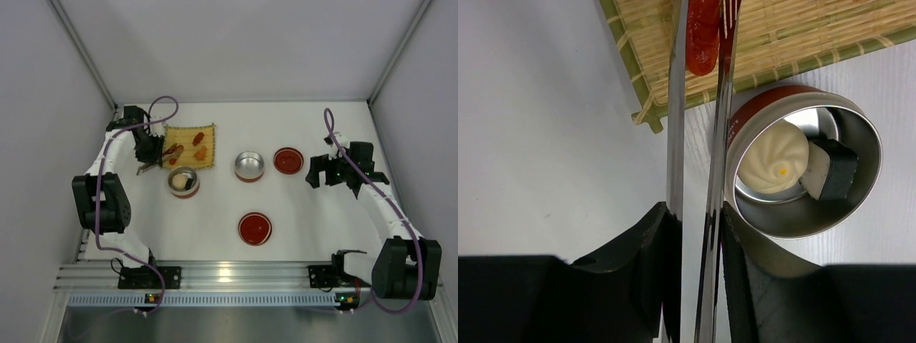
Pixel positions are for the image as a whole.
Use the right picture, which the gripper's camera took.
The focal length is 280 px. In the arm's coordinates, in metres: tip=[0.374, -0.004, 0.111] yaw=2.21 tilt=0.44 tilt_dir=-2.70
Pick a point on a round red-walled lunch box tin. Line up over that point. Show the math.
Round red-walled lunch box tin: pixel (795, 227)
Spot straight below the gripper: (683, 146)
Error right in the image ~ 0.090 m
Error up in the image ~ -0.060 m
Image right, in the arm's axes = (cos(yaw), sin(yaw)) = (cos(2.21), sin(2.21)) = (-0.597, 0.803)
Image up, in the arm's axes = (-sin(yaw), cos(yaw)) = (-0.803, -0.597)
Move = error right * image right + error up * image up = 0.090 * (-0.597, 0.803) + (-0.060) * (-0.803, -0.597) = (-0.006, 0.108) m
New position = tip + move = (0.374, -0.004) + (-0.006, 0.108) = (0.368, 0.104) m
Distance to move = sqrt((-0.006)**2 + 0.108**2) = 0.108 m
Lined up before moving (within 0.02 m)? 0.108 >= 0.02, so no
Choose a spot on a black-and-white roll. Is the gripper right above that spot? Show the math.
Black-and-white roll: pixel (830, 167)
Spot straight below the gripper: (683, 146)
Error right in the image ~ 0.106 m
Error up in the image ~ -0.004 m
Image right, in the arm's axes = (cos(yaw), sin(yaw)) = (cos(2.21), sin(2.21)) = (-0.597, 0.803)
Image up, in the arm's axes = (-sin(yaw), cos(yaw)) = (-0.803, -0.597)
Move = error right * image right + error up * image up = 0.106 * (-0.597, 0.803) + (-0.004) * (-0.803, -0.597) = (-0.060, 0.088) m
New position = tip + move = (0.374, -0.004) + (-0.060, 0.088) = (0.314, 0.084) m
Distance to move = sqrt((-0.060)**2 + 0.088**2) = 0.107 m
Lined up (within 0.02 m)? 0.107 >= 0.02, so no
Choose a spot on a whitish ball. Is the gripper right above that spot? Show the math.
Whitish ball: pixel (773, 160)
Spot straight below the gripper: (683, 146)
Error right in the image ~ 0.063 m
Error up in the image ~ 0.001 m
Image right, in the arm's axes = (cos(yaw), sin(yaw)) = (cos(2.21), sin(2.21)) = (-0.597, 0.803)
Image up, in the arm's axes = (-sin(yaw), cos(yaw)) = (-0.803, -0.597)
Move = error right * image right + error up * image up = 0.063 * (-0.597, 0.803) + 0.001 * (-0.803, -0.597) = (-0.038, 0.050) m
New position = tip + move = (0.374, -0.004) + (-0.038, 0.050) = (0.336, 0.046) m
Distance to move = sqrt((-0.038)**2 + 0.050**2) = 0.063 m
Lined up (within 0.02 m)? 0.063 >= 0.02, so no
